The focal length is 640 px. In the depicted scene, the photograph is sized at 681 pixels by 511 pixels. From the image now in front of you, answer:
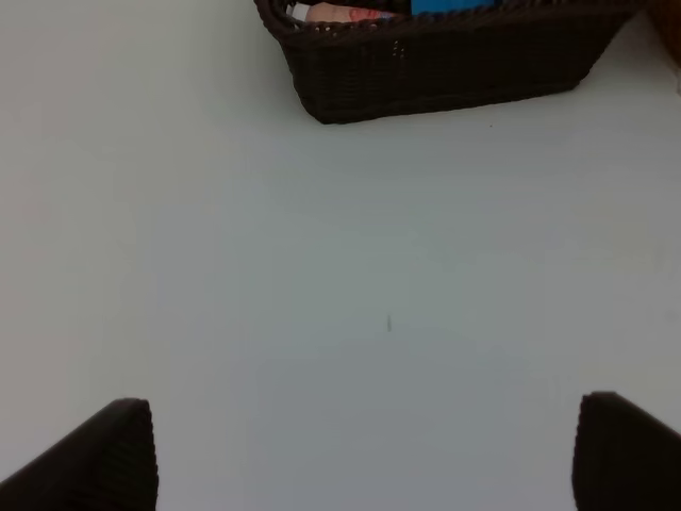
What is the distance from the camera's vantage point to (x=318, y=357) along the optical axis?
0.333 meters

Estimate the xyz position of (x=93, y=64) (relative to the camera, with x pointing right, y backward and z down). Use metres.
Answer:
(-0.174, -0.448, -0.134)

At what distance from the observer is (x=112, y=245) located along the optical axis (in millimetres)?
369

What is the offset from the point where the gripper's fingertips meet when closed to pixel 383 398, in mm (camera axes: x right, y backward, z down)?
(15, -197, 39)

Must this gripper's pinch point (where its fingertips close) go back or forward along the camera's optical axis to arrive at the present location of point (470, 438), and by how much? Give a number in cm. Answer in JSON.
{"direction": "forward", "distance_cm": 18.4}

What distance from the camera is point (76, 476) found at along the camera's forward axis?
0.304 feet

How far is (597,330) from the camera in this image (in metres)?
0.340

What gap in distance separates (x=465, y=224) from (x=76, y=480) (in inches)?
12.12

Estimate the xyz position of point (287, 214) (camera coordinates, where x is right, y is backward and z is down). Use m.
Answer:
(-0.035, -0.381, -0.027)

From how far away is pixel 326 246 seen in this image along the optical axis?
0.369 m

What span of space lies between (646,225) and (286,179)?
0.212m

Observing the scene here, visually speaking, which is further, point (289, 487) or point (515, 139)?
point (515, 139)

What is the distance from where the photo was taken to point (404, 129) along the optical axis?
1.361ft

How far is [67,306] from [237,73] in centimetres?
19.5

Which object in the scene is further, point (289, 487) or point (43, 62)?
point (43, 62)

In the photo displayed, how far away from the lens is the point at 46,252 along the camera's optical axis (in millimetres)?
366

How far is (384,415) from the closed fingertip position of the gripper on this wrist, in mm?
198

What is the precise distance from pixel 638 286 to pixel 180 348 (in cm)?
24.8

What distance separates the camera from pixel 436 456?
30.4cm

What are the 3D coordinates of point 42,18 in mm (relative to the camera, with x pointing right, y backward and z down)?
(-223, -476, -176)

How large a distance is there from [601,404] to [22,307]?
320mm

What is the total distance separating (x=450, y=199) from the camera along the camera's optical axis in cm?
38.6

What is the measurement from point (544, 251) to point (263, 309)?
0.161 meters

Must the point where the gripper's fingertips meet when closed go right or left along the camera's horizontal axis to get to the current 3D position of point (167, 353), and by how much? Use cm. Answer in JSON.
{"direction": "left", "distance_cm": 9.5}
